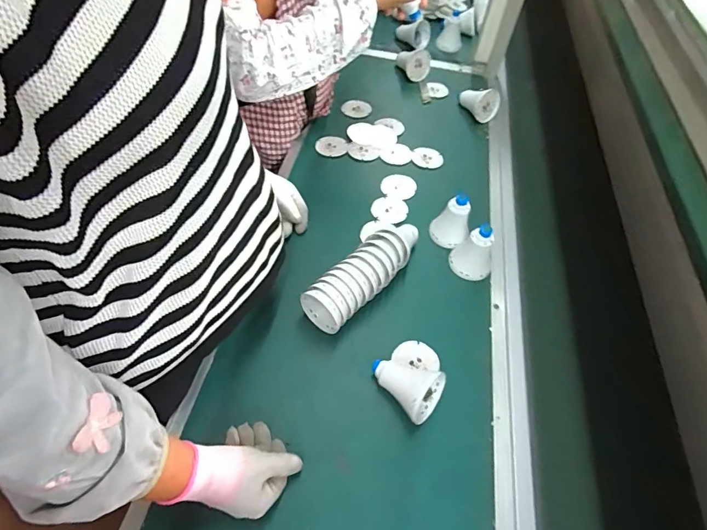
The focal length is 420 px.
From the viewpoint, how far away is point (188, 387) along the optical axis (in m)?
0.490

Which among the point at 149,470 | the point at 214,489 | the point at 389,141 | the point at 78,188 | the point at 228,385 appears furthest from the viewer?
the point at 389,141

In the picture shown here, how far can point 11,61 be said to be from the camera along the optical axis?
198mm

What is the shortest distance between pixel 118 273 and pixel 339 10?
469 millimetres

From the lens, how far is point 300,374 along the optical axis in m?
0.546

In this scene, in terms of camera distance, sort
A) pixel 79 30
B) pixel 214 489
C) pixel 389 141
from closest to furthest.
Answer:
pixel 79 30, pixel 214 489, pixel 389 141

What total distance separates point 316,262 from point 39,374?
0.413 metres

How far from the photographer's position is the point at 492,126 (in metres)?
0.876

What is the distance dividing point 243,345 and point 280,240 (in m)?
0.161

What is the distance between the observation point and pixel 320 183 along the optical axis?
749 mm

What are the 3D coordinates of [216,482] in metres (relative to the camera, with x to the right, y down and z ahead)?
(-0.125, 0.198, 0.381)

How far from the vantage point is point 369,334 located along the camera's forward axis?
22.73 inches

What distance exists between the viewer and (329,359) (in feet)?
1.831

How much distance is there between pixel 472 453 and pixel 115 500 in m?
0.366

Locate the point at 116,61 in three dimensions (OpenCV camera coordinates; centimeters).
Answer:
(-13.4, -11.5, 23.6)

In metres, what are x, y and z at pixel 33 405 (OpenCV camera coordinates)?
(-0.195, 0.086, 0.255)

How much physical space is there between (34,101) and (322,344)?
0.422 metres

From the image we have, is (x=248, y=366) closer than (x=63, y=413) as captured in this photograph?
No

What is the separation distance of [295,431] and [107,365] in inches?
8.86

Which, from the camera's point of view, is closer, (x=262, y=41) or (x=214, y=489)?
(x=214, y=489)

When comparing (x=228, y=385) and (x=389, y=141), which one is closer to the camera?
(x=228, y=385)

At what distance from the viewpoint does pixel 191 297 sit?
38.5 cm

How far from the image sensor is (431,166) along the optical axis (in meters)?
0.796
